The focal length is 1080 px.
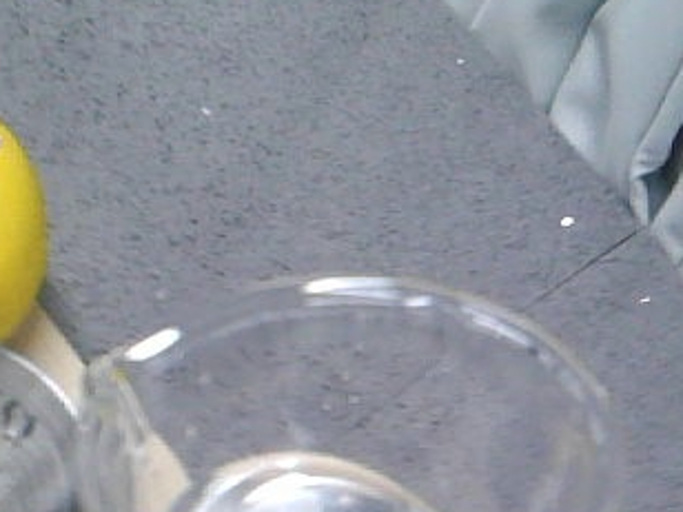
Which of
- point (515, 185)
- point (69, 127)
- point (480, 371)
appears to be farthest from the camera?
point (515, 185)

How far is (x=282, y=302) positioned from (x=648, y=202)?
495 mm

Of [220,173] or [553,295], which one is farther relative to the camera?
[553,295]

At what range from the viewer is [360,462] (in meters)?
0.125

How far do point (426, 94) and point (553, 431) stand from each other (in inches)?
18.15

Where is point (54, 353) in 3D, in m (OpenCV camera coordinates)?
(-0.093, 0.032, 0.352)

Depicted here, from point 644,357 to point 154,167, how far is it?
0.250 meters

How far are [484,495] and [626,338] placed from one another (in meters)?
0.423

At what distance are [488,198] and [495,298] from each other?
0.062 meters

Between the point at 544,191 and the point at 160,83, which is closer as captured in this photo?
the point at 160,83

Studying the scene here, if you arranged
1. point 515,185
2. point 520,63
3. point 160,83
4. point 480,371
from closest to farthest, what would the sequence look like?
1. point 480,371
2. point 160,83
3. point 515,185
4. point 520,63

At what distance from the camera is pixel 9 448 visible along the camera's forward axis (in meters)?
0.159

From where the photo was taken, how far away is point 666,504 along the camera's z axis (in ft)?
1.548

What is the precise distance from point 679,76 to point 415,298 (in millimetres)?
446

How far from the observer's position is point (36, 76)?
0.446 meters

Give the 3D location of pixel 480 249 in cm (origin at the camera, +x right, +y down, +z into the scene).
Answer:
(6.6, -0.3, 51.3)

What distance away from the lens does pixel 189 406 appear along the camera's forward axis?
115mm

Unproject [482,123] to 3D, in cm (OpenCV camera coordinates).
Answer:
(7.3, -6.9, 57.1)

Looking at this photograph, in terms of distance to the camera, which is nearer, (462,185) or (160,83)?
(160,83)

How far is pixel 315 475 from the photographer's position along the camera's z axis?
0.127 meters

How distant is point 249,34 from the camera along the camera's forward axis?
0.525 metres

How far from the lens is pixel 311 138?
0.503 m

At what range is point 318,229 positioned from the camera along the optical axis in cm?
47.1
